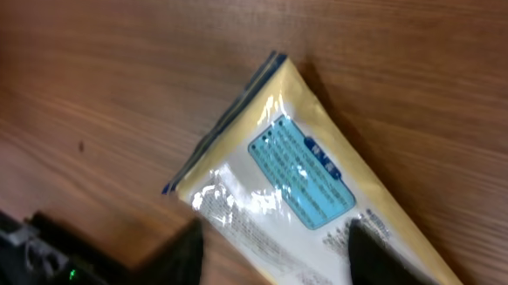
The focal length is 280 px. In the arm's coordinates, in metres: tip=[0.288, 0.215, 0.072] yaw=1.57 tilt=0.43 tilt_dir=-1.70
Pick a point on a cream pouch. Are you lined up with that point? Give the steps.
Cream pouch: at (275, 179)
Spot straight below the gripper: (319, 164)
Offset right in the picture ≈ -0.022 m
Offset up in the picture ≈ -0.013 m
Picture right, in the arm's axes = (cos(yaw), sin(yaw)) = (cos(1.57), sin(1.57)) = (0.001, 1.000)
Picture up, in the arm's axes = (-sin(yaw), cos(yaw)) = (-1.000, 0.001)
Move = offset right · picture right + offset up · picture up = -0.022 · (0.001, 1.000) + (-0.013) · (-1.000, 0.001) = (0.013, -0.022) m
New position = tip + move = (0.288, 0.215) + (0.013, -0.022) = (0.301, 0.193) m
Length of the move = √(0.013² + (-0.022)²) = 0.026 m
Lined up (within 0.02 m)? 0.026 ≥ 0.02, so no
